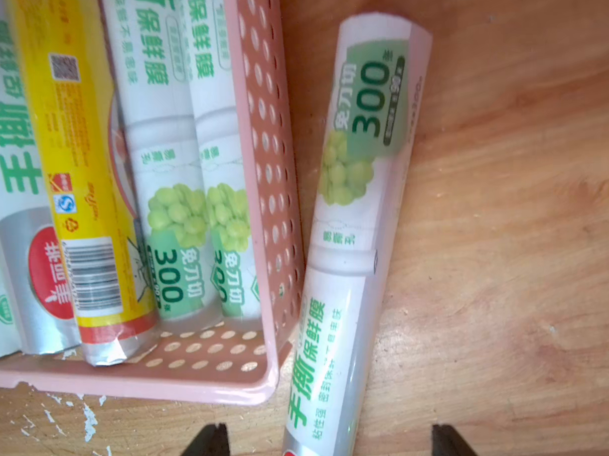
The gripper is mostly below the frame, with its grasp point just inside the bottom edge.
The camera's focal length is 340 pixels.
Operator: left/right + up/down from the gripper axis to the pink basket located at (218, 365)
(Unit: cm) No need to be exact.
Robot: left 7, then down 5
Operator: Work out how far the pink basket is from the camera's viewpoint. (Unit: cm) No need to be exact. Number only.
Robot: 19
